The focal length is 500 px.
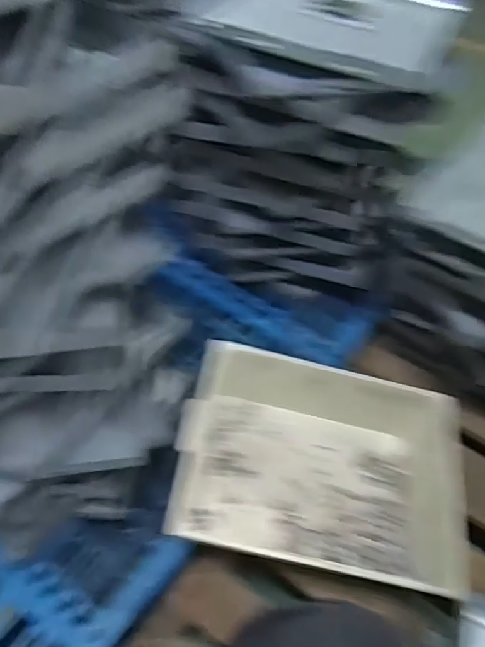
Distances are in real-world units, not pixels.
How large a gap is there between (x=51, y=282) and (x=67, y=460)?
21.9cm

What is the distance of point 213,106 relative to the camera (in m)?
0.71

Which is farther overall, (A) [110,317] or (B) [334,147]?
(B) [334,147]

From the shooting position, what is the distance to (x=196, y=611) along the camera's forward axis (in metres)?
0.67

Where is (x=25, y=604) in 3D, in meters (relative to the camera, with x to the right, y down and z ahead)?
(-0.277, 0.359, 0.608)

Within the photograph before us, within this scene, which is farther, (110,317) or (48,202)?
(110,317)

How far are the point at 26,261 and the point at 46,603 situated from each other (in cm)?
46.0

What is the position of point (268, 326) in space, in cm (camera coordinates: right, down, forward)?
(4.9, 0.6, 93.6)

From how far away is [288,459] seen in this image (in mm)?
738

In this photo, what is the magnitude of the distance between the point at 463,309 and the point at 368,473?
0.28 metres

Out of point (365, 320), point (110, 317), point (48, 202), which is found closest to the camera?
point (48, 202)

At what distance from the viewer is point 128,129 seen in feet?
1.49

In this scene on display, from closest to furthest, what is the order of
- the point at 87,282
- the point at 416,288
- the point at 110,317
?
the point at 87,282
the point at 110,317
the point at 416,288

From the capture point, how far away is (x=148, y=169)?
48.5 centimetres

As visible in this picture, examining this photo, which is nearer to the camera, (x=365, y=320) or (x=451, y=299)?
(x=451, y=299)

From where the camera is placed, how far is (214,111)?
720 mm

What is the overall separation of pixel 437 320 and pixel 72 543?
0.62 meters

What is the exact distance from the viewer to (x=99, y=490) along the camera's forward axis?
24.85 inches

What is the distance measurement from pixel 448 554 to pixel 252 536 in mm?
252

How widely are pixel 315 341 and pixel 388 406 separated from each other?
0.717 feet

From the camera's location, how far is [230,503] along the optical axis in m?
0.69

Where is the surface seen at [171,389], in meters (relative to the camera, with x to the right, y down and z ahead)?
(-0.111, 0.103, 0.764)

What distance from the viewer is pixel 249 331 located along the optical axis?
3.049 feet
